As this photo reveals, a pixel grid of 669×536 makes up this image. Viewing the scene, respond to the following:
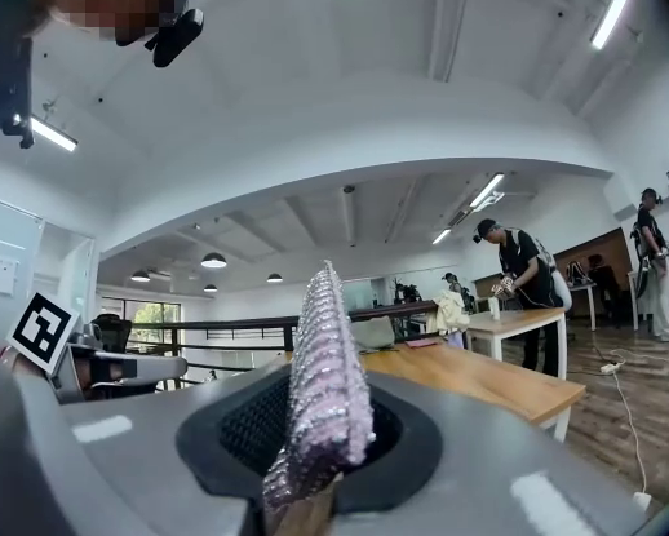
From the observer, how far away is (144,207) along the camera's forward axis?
1876mm

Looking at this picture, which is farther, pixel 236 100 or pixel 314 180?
pixel 236 100

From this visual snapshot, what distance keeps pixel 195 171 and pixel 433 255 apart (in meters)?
6.444

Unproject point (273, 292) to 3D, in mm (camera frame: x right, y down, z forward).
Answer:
(-2085, 843, 6387)

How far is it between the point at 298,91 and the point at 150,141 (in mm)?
2394

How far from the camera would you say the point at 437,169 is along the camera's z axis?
1.611 metres

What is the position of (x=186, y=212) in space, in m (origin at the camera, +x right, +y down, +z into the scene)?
(-1.577, -0.611, 1.710)

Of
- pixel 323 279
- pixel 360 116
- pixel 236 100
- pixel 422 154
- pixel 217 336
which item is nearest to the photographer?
pixel 323 279

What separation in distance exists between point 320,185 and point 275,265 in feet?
17.242

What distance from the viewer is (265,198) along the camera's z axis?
1.754m

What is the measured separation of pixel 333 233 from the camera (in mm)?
5813

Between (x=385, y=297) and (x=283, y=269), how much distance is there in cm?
356.1

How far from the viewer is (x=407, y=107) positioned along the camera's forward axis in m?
1.693

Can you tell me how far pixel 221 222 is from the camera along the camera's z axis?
4.108 metres

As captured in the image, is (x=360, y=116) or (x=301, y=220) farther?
(x=301, y=220)

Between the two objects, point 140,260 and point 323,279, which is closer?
point 323,279

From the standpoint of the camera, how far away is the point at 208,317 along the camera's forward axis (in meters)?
6.177

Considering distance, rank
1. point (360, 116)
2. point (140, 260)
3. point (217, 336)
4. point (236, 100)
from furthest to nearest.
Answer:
point (217, 336), point (140, 260), point (236, 100), point (360, 116)

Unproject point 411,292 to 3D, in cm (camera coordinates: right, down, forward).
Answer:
(196.1, 61.8, 483.1)

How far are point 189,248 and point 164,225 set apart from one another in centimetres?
351.7

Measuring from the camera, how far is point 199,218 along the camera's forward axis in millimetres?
1828

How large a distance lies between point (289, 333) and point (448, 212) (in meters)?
5.323

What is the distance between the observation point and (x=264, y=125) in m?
1.832
